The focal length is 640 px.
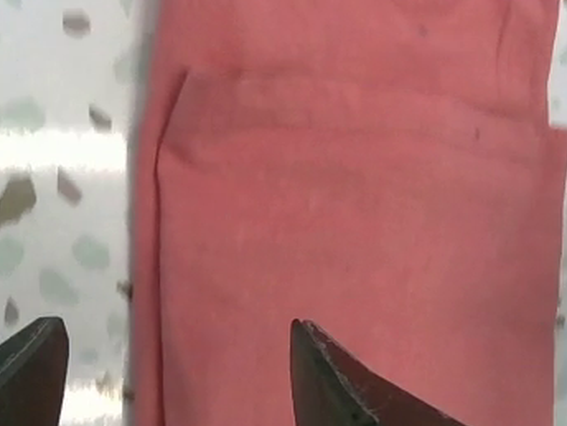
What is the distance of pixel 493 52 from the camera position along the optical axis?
0.347m

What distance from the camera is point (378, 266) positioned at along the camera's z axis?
292 mm

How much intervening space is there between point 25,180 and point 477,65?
0.233 meters

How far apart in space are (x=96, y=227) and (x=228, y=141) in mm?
65

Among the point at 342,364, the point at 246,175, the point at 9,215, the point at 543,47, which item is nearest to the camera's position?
the point at 342,364

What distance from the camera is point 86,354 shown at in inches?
8.98

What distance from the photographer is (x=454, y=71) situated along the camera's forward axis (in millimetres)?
331

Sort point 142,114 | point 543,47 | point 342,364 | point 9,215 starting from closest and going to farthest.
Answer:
point 342,364 < point 9,215 < point 142,114 < point 543,47

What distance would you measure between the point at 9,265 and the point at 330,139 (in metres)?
0.145

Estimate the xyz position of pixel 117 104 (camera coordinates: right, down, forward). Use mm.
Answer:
(-62, -41, 237)

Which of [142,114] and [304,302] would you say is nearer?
[142,114]

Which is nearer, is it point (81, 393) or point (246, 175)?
point (81, 393)

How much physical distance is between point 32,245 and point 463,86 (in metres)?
0.225

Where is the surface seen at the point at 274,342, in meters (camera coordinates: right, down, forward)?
(-0.004, 0.053, 0.262)

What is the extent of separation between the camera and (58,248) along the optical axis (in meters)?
0.223

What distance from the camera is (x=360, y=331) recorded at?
0.938 ft

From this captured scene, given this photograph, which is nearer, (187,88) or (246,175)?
(187,88)

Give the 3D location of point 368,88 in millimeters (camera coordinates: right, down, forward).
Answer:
(38, -56, 298)

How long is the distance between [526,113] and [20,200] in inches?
10.32

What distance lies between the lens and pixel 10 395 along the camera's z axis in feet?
0.326

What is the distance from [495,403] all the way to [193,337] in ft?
0.581

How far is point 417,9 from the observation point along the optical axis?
0.324 meters

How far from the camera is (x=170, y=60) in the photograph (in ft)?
0.790
